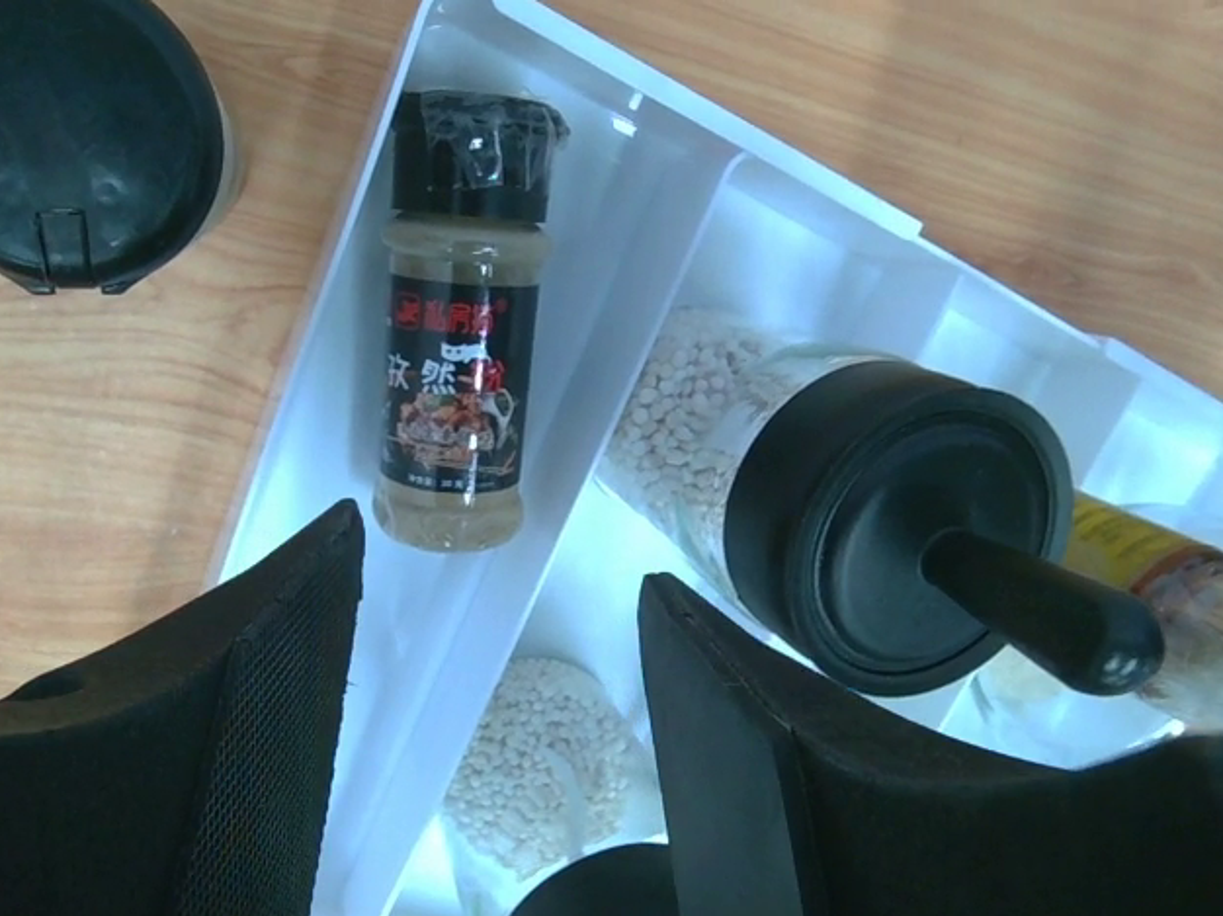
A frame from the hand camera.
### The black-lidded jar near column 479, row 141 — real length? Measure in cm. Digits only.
10.5

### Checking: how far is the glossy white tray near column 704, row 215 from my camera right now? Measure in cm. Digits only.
19.9

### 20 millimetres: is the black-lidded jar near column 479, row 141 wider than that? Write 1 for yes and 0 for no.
1

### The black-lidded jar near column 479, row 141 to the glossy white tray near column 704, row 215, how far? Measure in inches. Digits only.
2.2

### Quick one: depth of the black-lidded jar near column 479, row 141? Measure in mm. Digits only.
180

